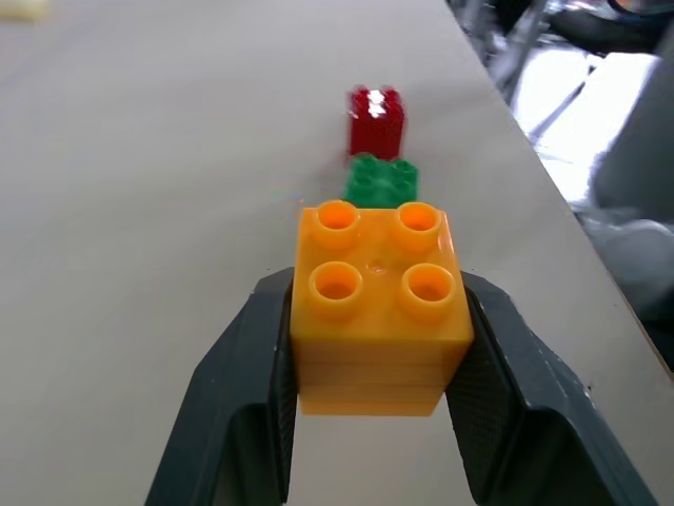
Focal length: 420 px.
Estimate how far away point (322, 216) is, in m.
0.087
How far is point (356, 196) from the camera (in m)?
0.205
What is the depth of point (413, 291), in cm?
7.8
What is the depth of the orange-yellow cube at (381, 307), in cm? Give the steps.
True size ~ 3.2 cm
Edge pixels: (292, 306), (467, 308)
Apparent size = sqrt((467 - 292)**2 + (308 - 306)**2) = 175 px
Depth = focal length * true size / apparent size = 420 * 3.2 / 175 = 7.7 cm
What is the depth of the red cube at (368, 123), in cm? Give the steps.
True size ~ 3.0 cm
Edge pixels: (349, 123), (403, 123)
Apparent size = 403 - 349 = 54 px
Depth = focal length * true size / apparent size = 420 * 3.0 / 54 = 23.3 cm
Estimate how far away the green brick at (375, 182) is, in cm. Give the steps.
True size ~ 3.5 cm
Edge pixels: (348, 178), (416, 189)
Apparent size = sqrt((416 - 348)**2 + (189 - 178)**2) = 69 px
Depth = focal length * true size / apparent size = 420 * 3.5 / 69 = 21.3 cm
